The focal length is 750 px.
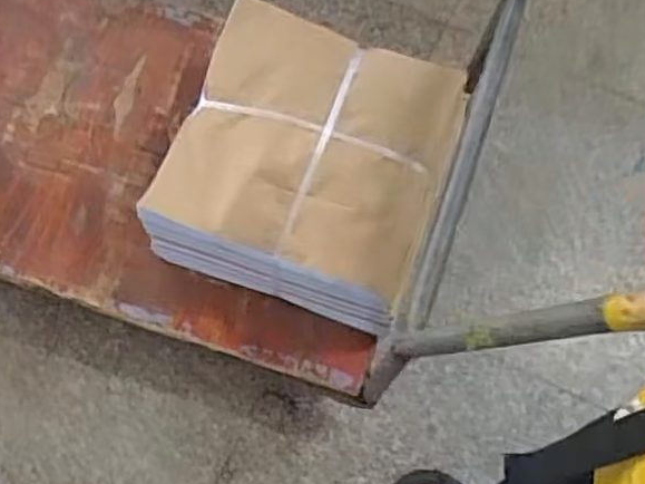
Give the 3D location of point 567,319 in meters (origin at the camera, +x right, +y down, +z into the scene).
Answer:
(0.213, 0.071, 0.681)

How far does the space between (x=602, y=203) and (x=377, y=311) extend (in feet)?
2.191

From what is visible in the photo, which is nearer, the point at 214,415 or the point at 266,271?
the point at 266,271

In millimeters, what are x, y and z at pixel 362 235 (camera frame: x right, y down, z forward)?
(54, -6, 1121)

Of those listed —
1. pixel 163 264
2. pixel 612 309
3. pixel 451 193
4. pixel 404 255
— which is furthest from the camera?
pixel 163 264

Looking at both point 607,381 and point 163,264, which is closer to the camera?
point 163,264

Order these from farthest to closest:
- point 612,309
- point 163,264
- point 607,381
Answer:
point 607,381 > point 163,264 > point 612,309

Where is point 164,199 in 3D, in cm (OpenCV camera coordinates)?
(-23.2, -6.0, 108.0)

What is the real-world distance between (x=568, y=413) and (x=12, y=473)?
3.292ft

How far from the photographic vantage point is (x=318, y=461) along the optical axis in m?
1.315

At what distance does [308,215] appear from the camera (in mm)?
1105

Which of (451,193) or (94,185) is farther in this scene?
(94,185)

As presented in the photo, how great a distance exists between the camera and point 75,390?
1323mm

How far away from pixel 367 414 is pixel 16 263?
2.196 feet

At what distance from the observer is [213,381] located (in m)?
1.366

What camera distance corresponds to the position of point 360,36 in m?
1.780

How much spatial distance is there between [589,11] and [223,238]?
47.08 inches

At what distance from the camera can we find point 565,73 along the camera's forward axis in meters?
1.756

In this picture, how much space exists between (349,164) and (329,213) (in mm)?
89

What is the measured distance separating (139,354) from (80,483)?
25.6 centimetres

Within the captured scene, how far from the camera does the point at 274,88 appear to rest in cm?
130.0

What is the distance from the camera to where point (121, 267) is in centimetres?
125.7

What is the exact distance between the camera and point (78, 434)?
1.289 meters
